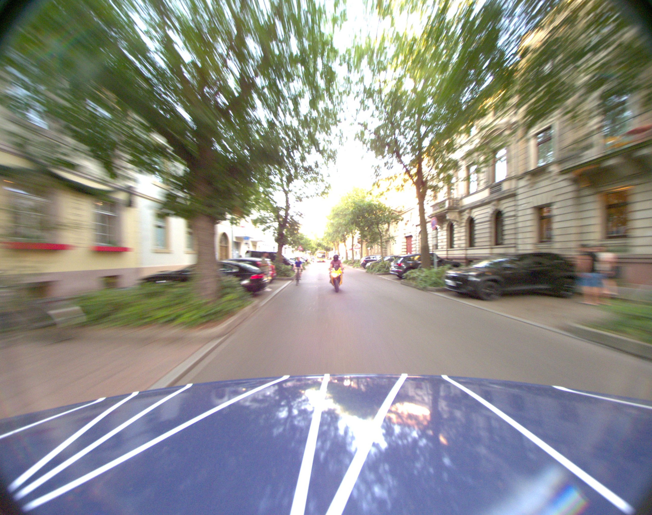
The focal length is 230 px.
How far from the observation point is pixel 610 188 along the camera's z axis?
8.73 metres

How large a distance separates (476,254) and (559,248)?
5692mm

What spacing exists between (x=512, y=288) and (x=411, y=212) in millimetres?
21306

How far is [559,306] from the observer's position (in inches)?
277

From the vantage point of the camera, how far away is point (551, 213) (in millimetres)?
12529

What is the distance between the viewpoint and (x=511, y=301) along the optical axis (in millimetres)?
7870

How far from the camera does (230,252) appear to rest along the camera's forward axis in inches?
874

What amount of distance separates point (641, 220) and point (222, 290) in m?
13.9

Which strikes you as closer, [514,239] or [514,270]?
[514,270]

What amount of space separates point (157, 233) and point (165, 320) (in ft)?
34.7

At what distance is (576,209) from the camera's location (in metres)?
9.84

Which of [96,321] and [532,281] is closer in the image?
[96,321]

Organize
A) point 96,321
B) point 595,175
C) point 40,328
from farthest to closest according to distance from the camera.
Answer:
1. point 595,175
2. point 96,321
3. point 40,328

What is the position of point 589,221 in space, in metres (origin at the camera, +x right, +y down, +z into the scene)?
(10.81, -1.59, 9.42)

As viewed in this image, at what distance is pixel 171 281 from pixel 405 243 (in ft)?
89.1

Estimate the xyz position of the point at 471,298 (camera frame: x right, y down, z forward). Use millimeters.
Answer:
(5392, 1453, 8567)

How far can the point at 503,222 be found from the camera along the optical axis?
1429cm

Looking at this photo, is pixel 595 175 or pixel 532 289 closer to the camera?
pixel 532 289

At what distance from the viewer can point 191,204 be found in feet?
16.4

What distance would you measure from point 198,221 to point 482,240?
17.1 meters

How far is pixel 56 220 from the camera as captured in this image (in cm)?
750

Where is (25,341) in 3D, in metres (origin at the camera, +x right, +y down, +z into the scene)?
(-4.86, 1.30, 3.68)

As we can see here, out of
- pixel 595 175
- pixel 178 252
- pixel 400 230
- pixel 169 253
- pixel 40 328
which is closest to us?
pixel 40 328
